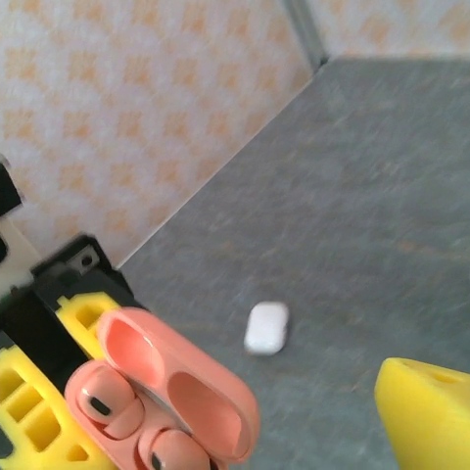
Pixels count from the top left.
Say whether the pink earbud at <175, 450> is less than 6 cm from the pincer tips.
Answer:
yes
